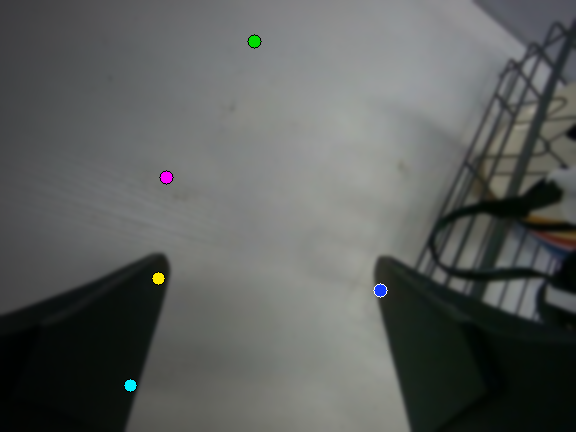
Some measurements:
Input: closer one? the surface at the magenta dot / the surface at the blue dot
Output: The surface at the blue dot.
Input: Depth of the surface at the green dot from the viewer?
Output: About 31.3 cm.
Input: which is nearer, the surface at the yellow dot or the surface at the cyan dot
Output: The surface at the cyan dot.
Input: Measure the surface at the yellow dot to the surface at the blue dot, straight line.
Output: About 9.0 cm.
